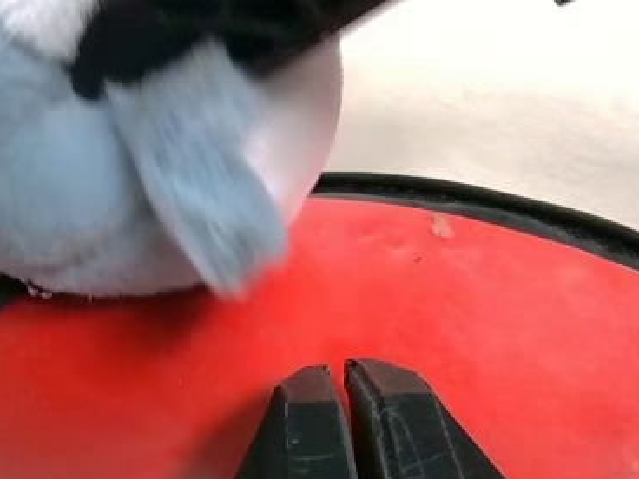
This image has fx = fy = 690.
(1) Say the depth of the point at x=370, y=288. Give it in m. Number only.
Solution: 0.124
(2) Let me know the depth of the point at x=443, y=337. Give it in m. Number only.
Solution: 0.118
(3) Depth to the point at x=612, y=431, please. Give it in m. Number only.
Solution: 0.107
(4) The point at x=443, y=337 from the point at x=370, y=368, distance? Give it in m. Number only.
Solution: 0.025
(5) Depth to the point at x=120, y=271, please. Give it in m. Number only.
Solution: 0.102
